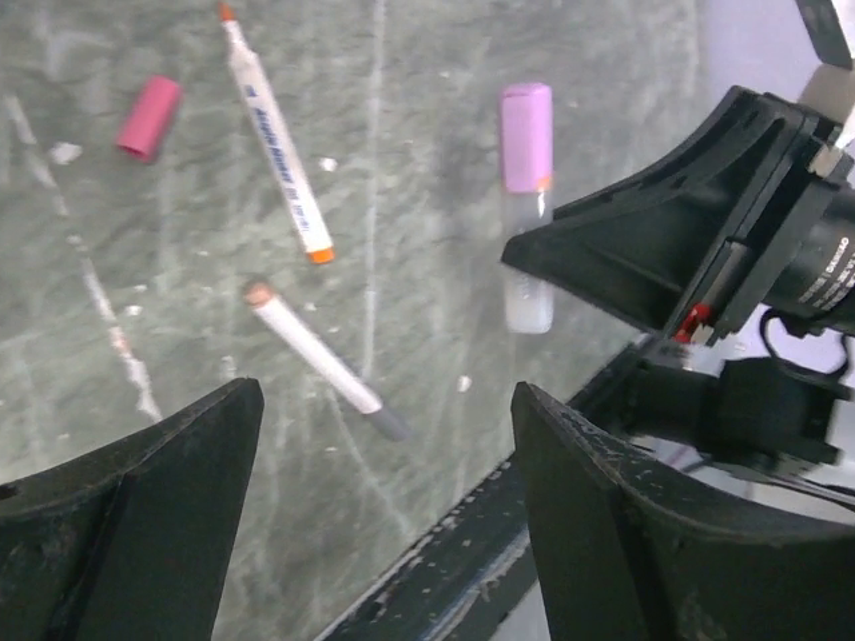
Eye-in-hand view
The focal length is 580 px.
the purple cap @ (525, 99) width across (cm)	2
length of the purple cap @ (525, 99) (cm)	4
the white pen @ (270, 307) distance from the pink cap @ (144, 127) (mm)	86
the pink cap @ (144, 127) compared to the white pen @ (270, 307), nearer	pink cap
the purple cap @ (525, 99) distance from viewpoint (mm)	242
